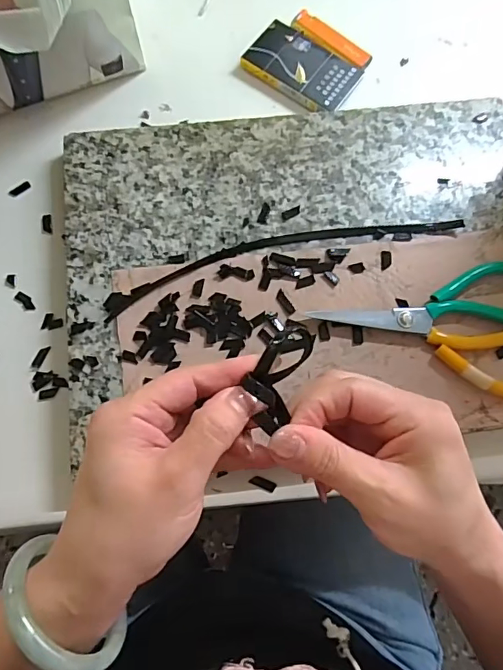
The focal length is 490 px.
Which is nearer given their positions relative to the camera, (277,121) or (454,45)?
(277,121)

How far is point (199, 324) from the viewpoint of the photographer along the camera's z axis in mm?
363

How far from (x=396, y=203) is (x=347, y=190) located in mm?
41

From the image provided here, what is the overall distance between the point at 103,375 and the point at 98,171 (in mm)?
168

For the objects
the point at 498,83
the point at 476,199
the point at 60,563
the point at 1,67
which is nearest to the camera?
the point at 60,563

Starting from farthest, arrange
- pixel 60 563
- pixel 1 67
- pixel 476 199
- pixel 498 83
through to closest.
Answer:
pixel 498 83 > pixel 476 199 > pixel 1 67 > pixel 60 563

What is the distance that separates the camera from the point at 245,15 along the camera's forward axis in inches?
18.50

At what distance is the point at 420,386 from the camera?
14.02 inches

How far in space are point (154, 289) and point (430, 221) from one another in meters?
0.226

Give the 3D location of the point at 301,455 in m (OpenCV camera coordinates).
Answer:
(0.023, 0.055, 0.225)

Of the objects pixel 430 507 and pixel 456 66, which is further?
pixel 456 66

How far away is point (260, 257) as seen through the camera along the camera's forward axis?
378 mm

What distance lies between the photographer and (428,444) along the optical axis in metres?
0.225

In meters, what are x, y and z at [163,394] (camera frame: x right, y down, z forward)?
(-0.041, 0.028, 0.228)

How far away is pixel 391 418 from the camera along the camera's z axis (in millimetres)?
229

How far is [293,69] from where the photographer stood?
43.9 centimetres

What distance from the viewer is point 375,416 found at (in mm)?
231

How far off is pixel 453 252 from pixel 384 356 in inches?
4.11

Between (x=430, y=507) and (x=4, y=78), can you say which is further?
(x=4, y=78)

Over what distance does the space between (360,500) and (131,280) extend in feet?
0.769

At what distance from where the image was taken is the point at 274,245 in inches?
15.13

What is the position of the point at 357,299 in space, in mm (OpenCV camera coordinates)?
(81, -27, 373)

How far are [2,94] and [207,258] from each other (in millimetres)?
206
